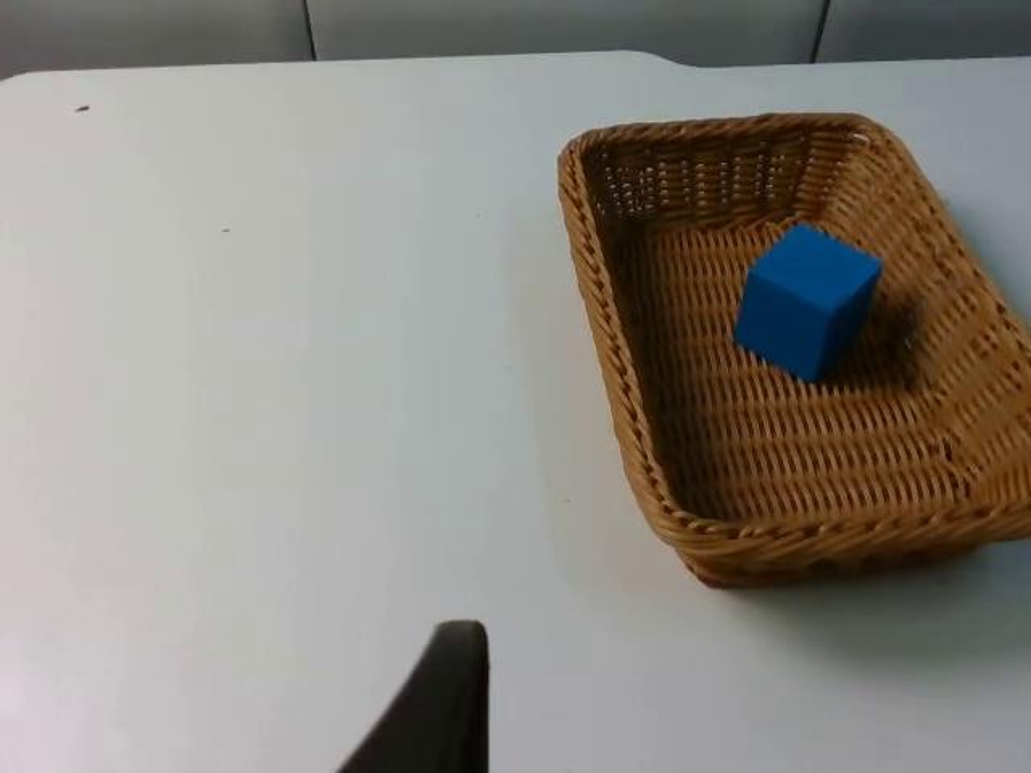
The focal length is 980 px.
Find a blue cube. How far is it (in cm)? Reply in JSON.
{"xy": [807, 297], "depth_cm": 48.4}
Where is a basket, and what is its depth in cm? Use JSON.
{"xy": [775, 479], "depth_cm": 47.8}
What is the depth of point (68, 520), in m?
0.48
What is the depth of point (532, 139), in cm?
68.9
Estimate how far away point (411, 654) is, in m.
0.43
